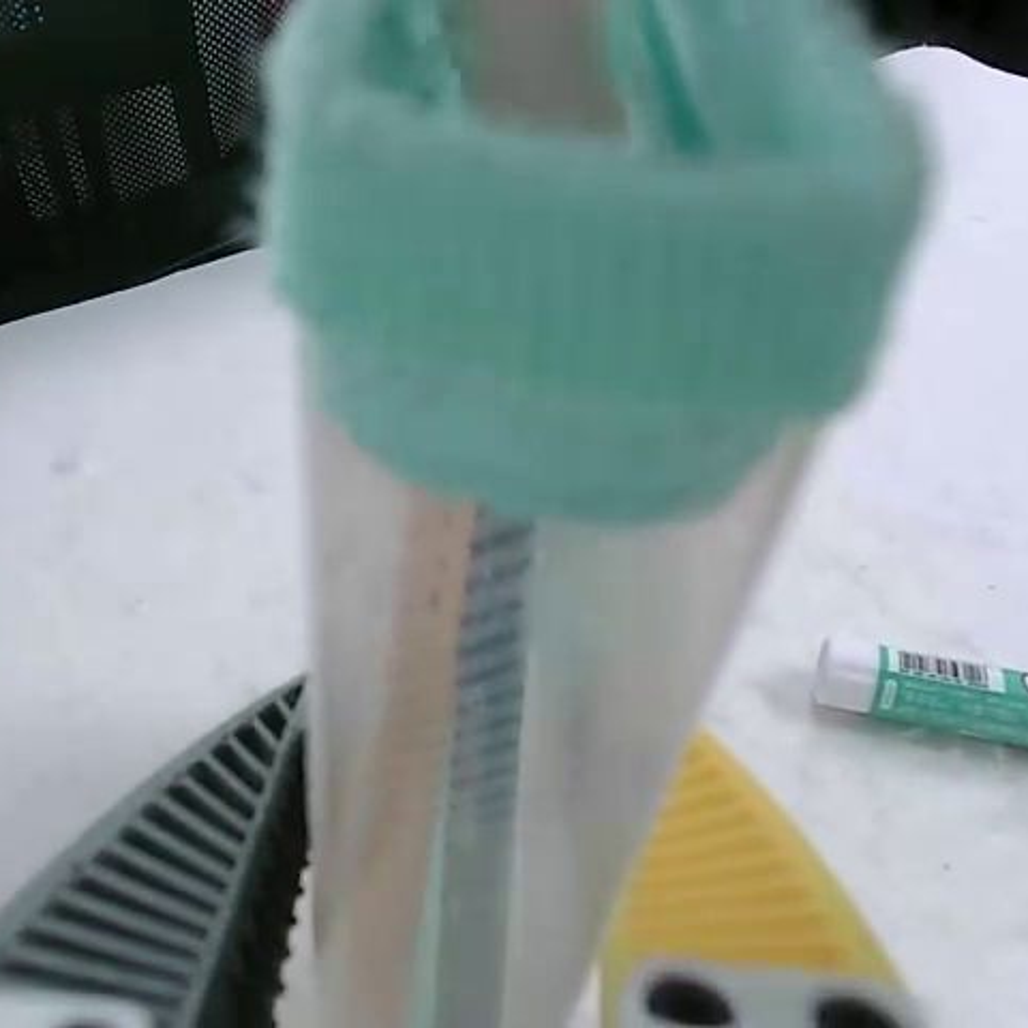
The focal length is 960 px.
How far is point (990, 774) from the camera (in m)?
0.26
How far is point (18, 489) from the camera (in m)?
0.39
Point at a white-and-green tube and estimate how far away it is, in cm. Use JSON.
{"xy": [945, 699], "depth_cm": 26.2}
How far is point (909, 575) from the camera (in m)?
0.32
